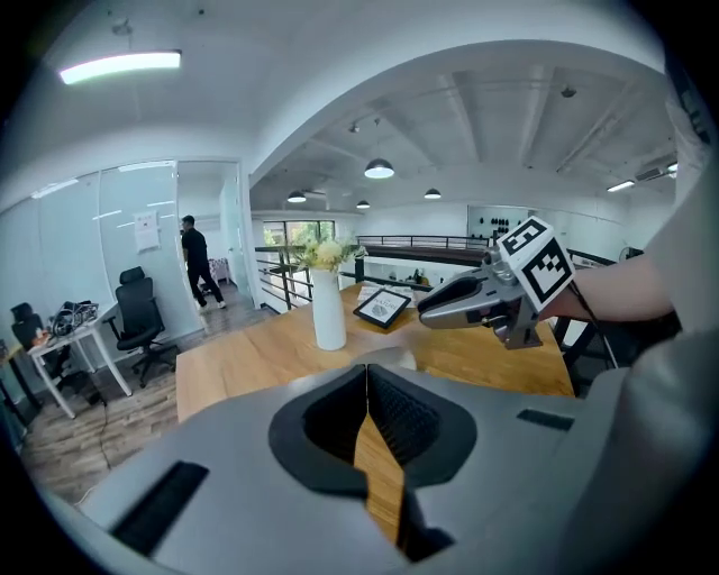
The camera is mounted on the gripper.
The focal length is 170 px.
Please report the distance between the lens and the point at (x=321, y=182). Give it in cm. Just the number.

525.9

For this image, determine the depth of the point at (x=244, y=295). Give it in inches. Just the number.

110.9

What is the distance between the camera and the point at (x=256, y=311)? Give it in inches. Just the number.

97.5

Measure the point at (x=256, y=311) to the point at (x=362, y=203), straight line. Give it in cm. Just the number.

557.7

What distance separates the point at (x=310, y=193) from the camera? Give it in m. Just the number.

4.612

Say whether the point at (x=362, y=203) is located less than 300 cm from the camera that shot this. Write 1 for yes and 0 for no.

0

